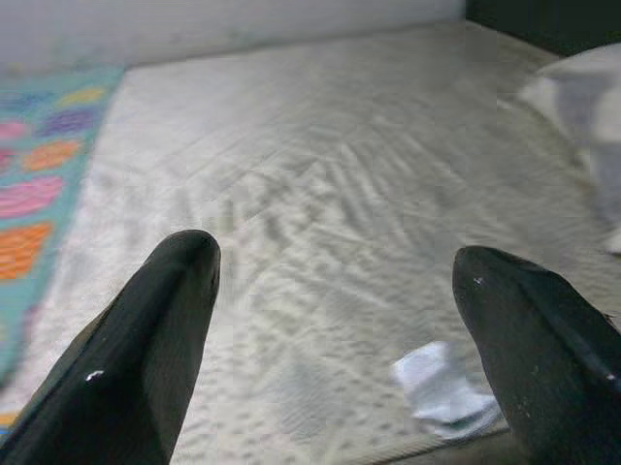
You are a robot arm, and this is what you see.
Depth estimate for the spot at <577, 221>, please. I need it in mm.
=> 577 mm
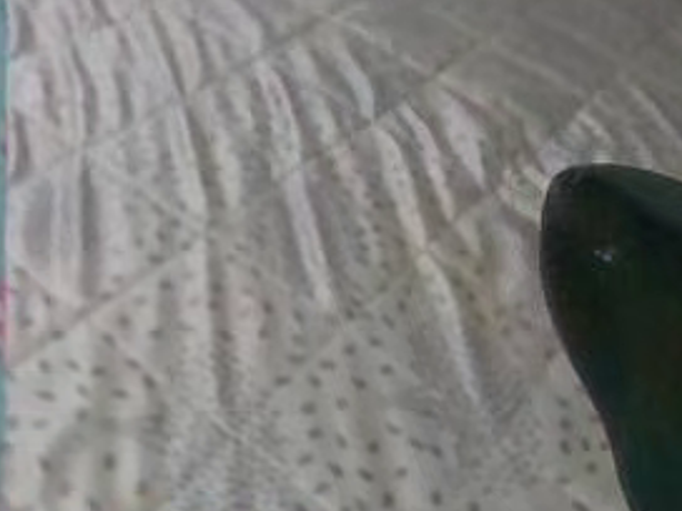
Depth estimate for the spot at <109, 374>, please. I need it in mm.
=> 483 mm
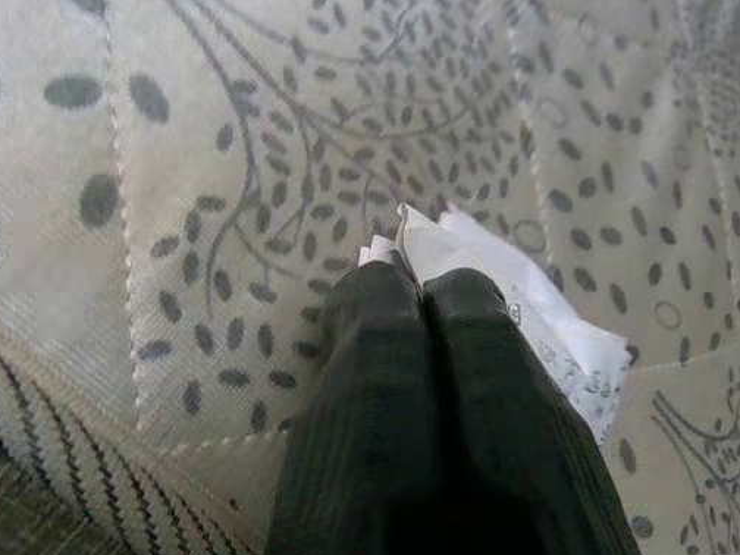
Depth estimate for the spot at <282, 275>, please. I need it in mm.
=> 97 mm
